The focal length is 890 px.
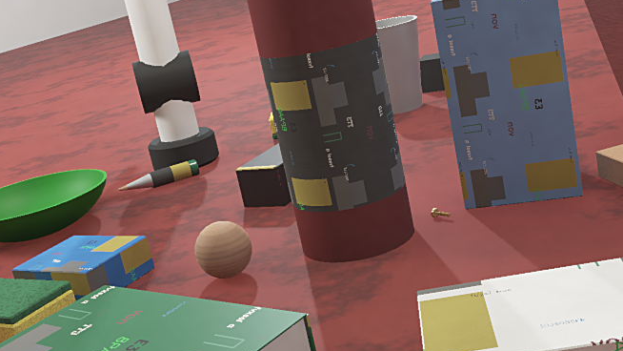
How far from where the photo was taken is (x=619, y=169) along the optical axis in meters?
0.675

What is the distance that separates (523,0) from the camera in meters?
0.643

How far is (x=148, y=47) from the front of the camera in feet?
3.266

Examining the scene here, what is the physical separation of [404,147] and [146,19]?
0.323 meters

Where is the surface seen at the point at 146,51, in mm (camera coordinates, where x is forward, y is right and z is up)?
(998, -186, 140)

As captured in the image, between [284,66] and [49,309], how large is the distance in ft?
0.785

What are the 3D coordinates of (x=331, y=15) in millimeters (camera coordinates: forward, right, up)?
(602, 13, 108)

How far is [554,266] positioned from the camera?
568 mm

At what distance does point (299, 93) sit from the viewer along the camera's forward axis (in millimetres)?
619

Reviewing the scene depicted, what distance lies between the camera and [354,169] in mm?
630

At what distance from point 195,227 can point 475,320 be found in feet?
1.292

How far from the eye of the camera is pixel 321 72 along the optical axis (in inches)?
24.01

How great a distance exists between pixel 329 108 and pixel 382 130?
4.6 centimetres

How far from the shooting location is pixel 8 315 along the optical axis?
1.990 ft

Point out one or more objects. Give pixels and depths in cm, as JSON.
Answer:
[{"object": "ball", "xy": [223, 249], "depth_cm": 64.5}, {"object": "cup", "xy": [401, 61], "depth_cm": 105.2}, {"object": "bowl", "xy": [30, 201], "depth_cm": 96.3}]
